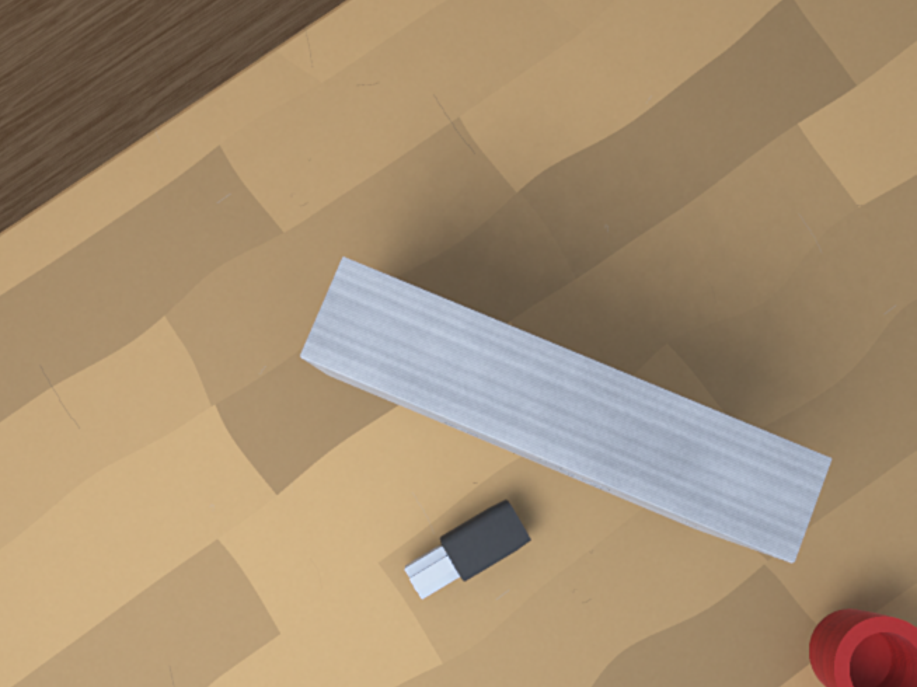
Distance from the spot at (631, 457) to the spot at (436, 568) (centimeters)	9.0
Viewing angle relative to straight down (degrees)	6
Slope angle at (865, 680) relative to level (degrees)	1
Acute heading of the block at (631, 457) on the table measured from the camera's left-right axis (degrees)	22
